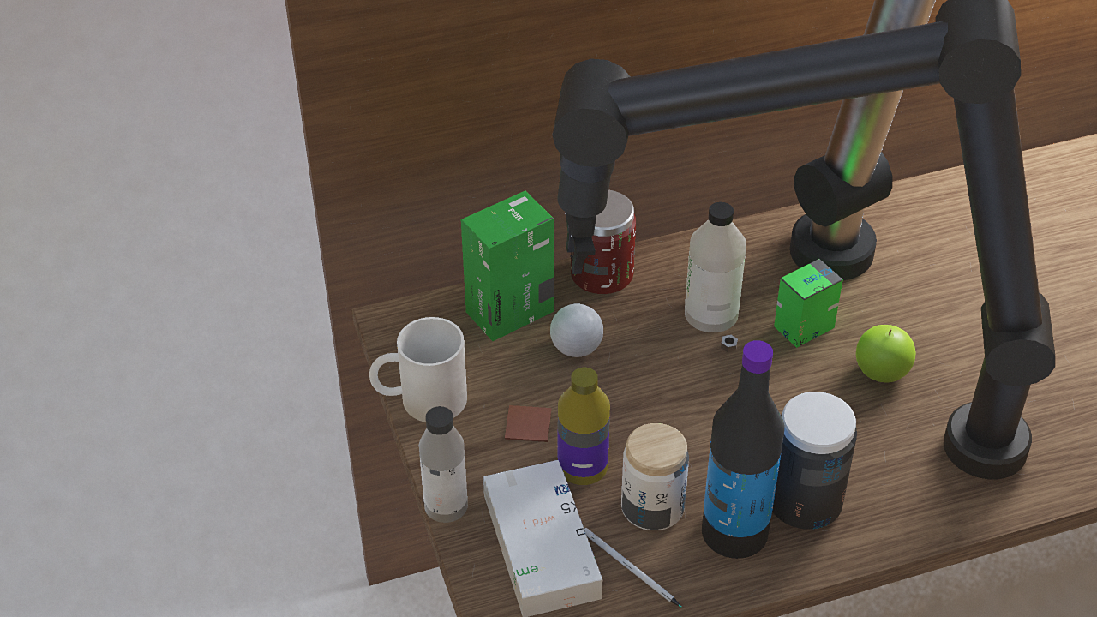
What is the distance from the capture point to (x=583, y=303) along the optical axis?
6.950 ft

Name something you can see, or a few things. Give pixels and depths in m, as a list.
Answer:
- box (542, 538): 1.808 m
- jar (655, 476): 1.793 m

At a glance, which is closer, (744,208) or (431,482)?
(431,482)

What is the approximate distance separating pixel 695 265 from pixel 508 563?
1.496 feet

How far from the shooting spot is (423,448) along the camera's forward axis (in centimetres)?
179.7

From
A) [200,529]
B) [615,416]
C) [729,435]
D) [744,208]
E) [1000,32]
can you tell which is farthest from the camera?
[200,529]

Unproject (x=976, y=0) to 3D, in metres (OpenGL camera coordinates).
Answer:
(0.402, 0.289, -1.531)

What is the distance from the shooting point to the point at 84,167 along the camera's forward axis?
3528 mm

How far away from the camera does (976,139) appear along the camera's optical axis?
1588 millimetres

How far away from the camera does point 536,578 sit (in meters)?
1.77

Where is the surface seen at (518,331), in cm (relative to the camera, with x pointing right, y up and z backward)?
(-3.9, -2.9, -208.4)

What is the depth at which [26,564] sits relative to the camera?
279.6cm

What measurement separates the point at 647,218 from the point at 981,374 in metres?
0.66

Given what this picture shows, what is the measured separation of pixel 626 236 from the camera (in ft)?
6.77

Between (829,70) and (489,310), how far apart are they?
0.63m

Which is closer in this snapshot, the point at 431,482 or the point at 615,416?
the point at 431,482

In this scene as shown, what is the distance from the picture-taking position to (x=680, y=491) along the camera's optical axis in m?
1.82

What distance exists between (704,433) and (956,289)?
0.42 meters
